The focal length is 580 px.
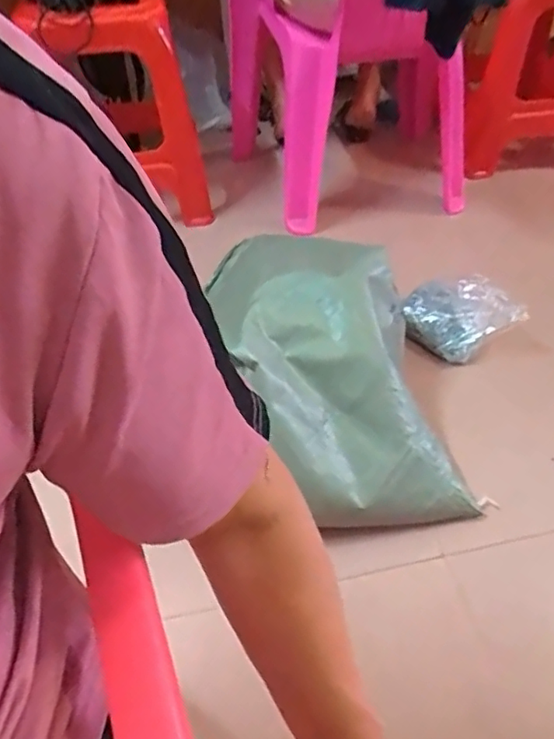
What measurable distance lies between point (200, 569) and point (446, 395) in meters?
0.783

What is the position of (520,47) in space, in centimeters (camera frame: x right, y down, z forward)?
(59.4, -78.8, 141.3)

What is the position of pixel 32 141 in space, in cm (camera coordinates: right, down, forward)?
(-6.7, -6.3, 15.8)

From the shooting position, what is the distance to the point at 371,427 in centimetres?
82.7

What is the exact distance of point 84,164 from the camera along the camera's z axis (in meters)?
0.170

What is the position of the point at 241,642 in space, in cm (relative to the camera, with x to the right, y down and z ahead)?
(-2.5, 18.9, 40.2)

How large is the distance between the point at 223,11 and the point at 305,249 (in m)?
1.188

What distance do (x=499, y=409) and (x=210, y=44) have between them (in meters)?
1.400

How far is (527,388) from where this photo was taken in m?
1.072

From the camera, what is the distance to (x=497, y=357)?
1130mm

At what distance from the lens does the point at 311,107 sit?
130.2 cm

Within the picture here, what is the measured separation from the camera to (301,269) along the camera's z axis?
2.935 ft

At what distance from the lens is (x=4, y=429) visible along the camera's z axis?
0.180 m

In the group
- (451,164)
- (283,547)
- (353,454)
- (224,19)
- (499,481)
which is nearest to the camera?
(283,547)

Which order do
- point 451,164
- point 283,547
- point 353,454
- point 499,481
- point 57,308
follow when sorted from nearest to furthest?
point 57,308 → point 283,547 → point 353,454 → point 499,481 → point 451,164

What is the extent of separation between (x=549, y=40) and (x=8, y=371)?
1.858 meters

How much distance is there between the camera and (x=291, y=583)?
1.172 ft

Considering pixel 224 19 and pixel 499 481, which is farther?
pixel 224 19

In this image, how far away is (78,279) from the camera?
17.2 centimetres

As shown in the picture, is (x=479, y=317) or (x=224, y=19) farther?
(x=224, y=19)

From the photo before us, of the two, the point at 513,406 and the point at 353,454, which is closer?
the point at 353,454

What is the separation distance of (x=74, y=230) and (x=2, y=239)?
1.9 centimetres

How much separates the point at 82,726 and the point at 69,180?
28.0 cm
